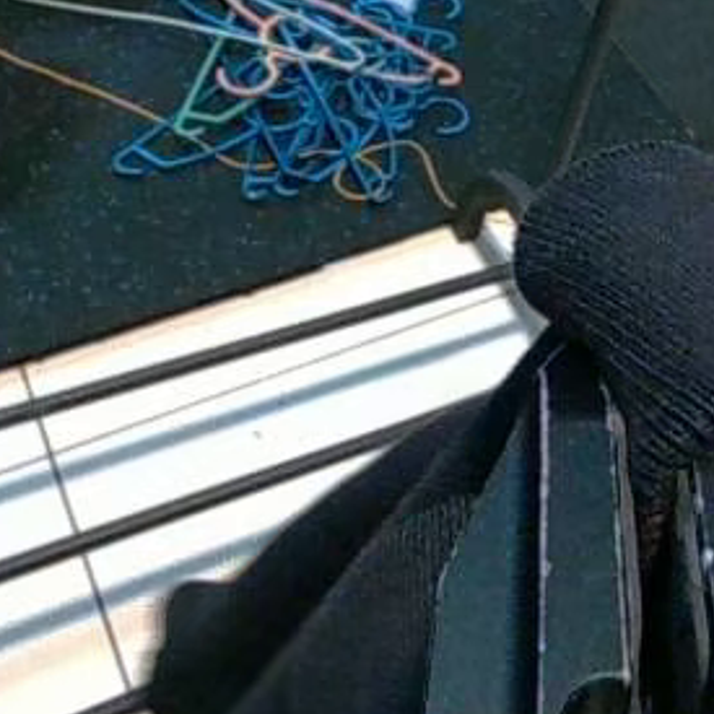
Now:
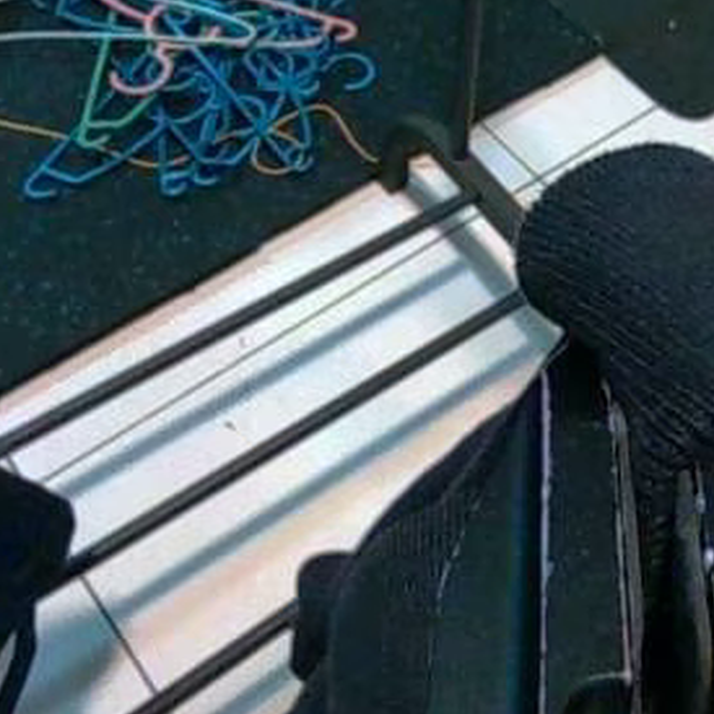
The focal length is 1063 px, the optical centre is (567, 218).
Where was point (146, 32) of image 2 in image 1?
[260, 37]
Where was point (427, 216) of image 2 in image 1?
[492, 272]
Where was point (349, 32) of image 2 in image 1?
[452, 77]
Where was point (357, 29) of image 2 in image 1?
[460, 76]
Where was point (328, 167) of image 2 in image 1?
[406, 203]
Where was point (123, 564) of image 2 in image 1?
[125, 551]
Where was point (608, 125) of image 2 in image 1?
hidden
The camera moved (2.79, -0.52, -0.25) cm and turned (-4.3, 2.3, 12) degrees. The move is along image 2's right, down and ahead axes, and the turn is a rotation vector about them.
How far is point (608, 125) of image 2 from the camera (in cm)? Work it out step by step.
Match in image 1: hidden, so can't triangulate
Depth by eye ≈ 121.3 cm
